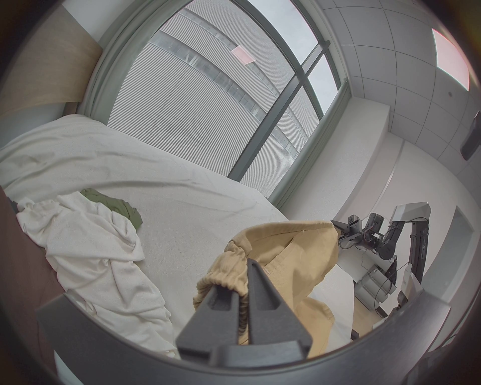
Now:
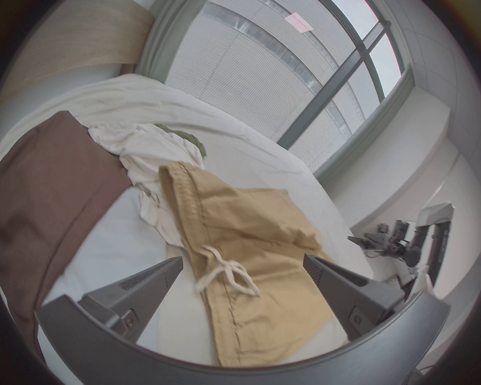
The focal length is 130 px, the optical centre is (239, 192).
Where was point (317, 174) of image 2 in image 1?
[272, 198]
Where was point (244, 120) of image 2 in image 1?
[192, 158]
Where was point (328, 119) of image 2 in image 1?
[274, 143]
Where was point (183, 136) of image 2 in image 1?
[111, 206]
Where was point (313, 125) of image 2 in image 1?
[261, 153]
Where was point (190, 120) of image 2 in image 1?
[126, 174]
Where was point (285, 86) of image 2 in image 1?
[230, 119]
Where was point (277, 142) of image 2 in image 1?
[228, 175]
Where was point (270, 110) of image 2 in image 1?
[217, 144]
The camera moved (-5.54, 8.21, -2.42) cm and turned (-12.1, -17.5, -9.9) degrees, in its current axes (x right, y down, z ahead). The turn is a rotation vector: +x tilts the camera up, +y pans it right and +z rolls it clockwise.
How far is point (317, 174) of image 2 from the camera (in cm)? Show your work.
In image 1: (272, 198)
Lens distortion: too large to triangulate
Estimated depth ≈ 165.2 cm
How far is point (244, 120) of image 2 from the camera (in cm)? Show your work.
In image 1: (192, 158)
Lens distortion: too large to triangulate
Estimated depth ≈ 119.4 cm
